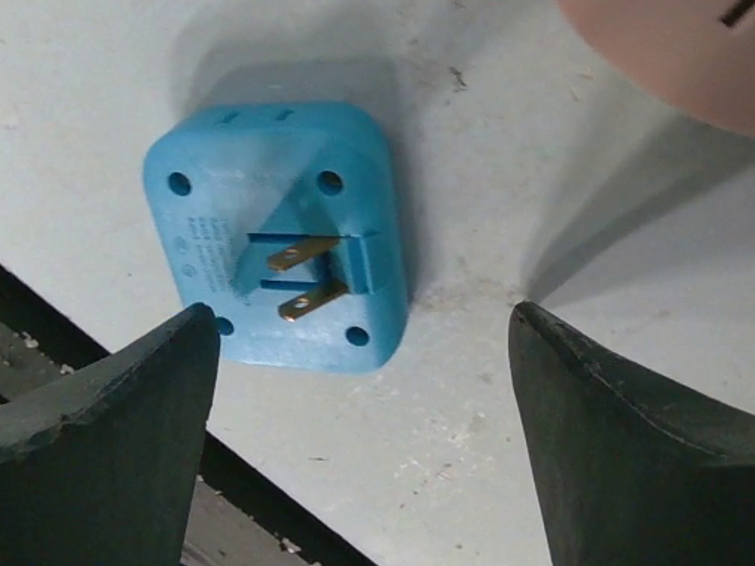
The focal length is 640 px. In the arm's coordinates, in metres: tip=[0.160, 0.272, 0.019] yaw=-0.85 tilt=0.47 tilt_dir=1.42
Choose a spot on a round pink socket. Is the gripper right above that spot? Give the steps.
Round pink socket: at (709, 3)
Where the gripper would land: (360, 318)
Offset right in the picture: about 0.055 m
Offset up in the picture: about 0.075 m
Picture right, in the arm's axes = (cos(yaw), sin(yaw)) = (cos(-0.85), sin(-0.85)) = (0.660, -0.751)
Picture up, in the arm's axes = (-sin(yaw), cos(yaw)) = (0.751, 0.660)
Move = offset right * picture right + offset up * picture up = 0.055 * (0.660, -0.751) + 0.075 * (0.751, 0.660) = (0.093, 0.008) m
Target = tip + move = (0.160, 0.272) + (0.093, 0.008) = (0.253, 0.280) m
Distance to move = sqrt(0.093^2 + 0.008^2) = 0.093 m
Lined up (within 0.02 m)? 0.093 >= 0.02, so no
